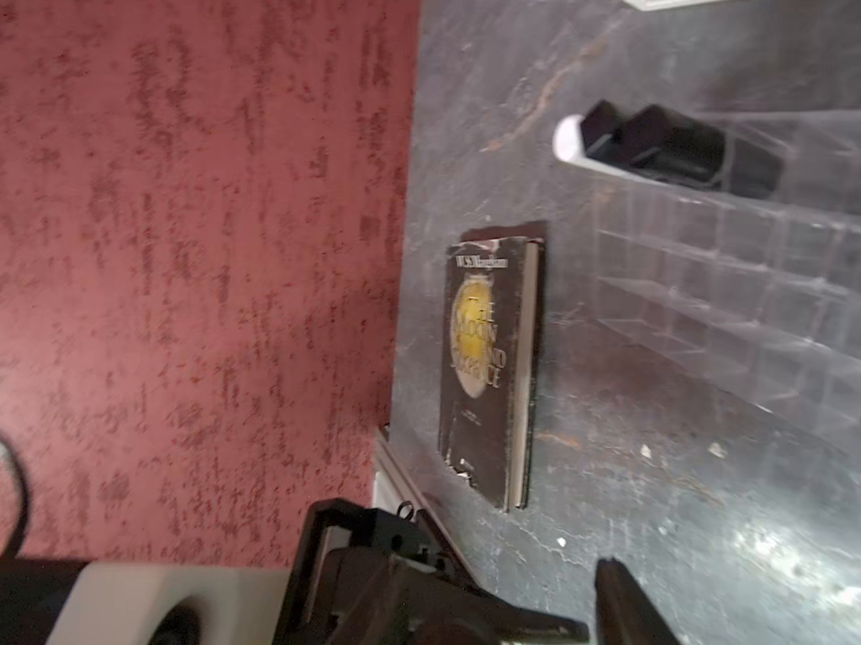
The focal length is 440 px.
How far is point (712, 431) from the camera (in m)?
0.24
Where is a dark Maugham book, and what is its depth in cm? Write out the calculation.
Pixel: (493, 269)
Opposite edges: (480, 491), (496, 238)
Size in the image = sqrt((496 - 480)^2 + (491 - 238)^2) = 254 px
Physical size: about 21.4 cm
Depth = focal length * physical size / size in the image = 440 * 21.4 / 254 = 37.1 cm
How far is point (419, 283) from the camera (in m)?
0.58
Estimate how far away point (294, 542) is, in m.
0.72
